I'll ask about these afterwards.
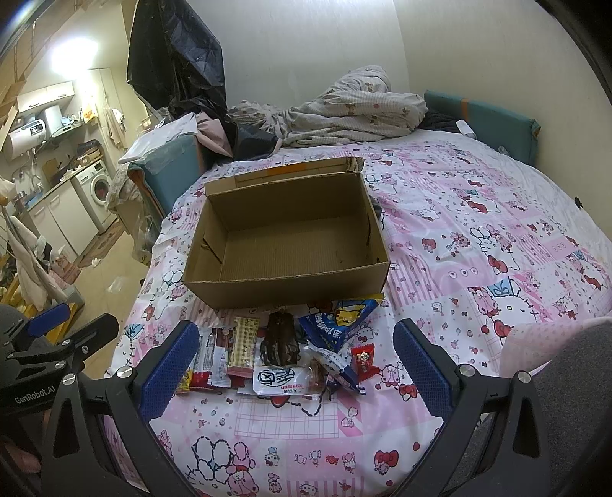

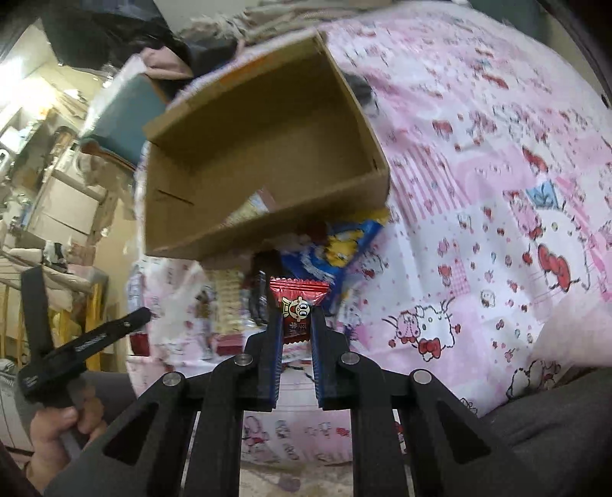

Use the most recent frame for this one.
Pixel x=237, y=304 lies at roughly 25.4 centimeters from the camera.
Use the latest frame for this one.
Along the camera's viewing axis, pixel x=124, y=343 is 108.0 centimeters out.
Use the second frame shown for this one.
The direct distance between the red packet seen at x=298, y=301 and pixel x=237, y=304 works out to 15.0 centimeters.
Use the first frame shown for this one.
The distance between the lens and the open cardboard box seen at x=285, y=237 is 44.7 centimeters.
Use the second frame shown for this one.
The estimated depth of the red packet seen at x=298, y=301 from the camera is 12.3 centimeters.
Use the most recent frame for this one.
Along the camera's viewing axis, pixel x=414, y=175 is 23.9 centimeters out.
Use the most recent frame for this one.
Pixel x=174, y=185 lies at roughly 31.9 centimeters from the camera.
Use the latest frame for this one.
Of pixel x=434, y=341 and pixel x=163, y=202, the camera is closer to pixel x=434, y=341.
